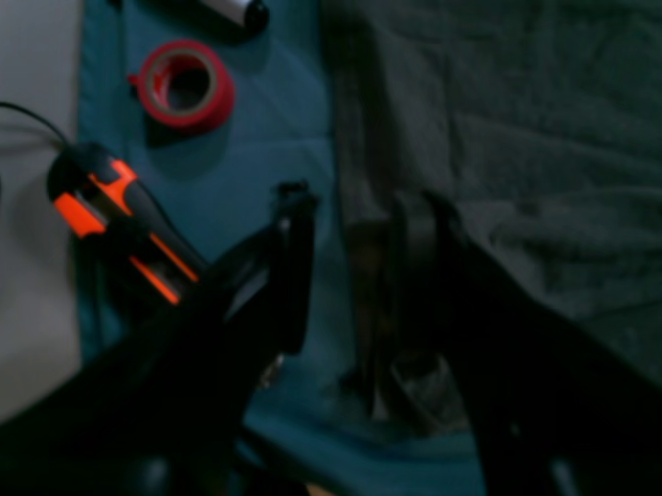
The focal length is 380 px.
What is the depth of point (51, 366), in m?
0.21
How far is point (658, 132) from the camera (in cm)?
19.9
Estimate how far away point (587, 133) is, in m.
0.20
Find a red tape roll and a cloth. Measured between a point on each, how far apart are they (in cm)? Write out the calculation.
Red tape roll: pixel (181, 59), depth ≈ 20.1 cm
Cloth: pixel (589, 116), depth ≈ 20.1 cm
Offset across the image ≈ 22.3 cm
Depth offset = 20.1 − 20.1 = 0.0 cm
Distance = √(offset across the image² + depth offset²) = √(22.3² + 0.0²) = 22.3 cm
